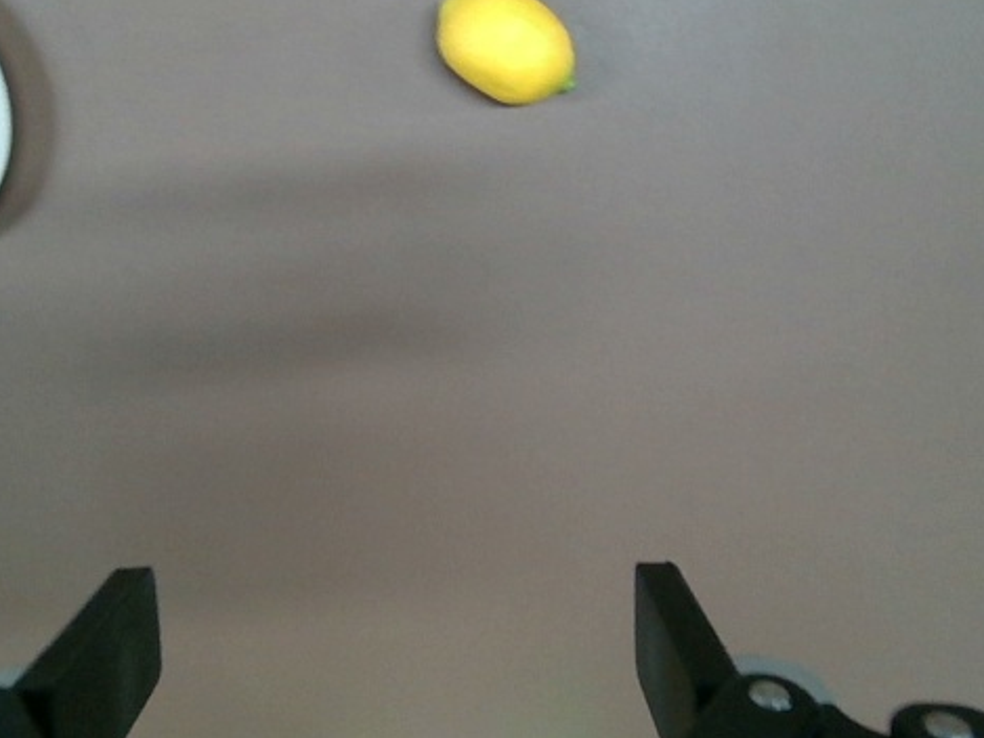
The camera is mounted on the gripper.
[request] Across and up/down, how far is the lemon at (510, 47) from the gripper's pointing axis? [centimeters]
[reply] The sideways and vertical offset from the gripper's axis to the lemon at (510, 47) is 4.7 cm right and 15.6 cm up.
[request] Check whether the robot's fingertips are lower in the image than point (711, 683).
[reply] No.
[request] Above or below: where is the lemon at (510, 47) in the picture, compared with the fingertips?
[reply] The lemon at (510, 47) appears above the fingertips in the picture.
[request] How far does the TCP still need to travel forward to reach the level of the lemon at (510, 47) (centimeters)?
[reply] The lemon at (510, 47) is 31.4 cm ahead.
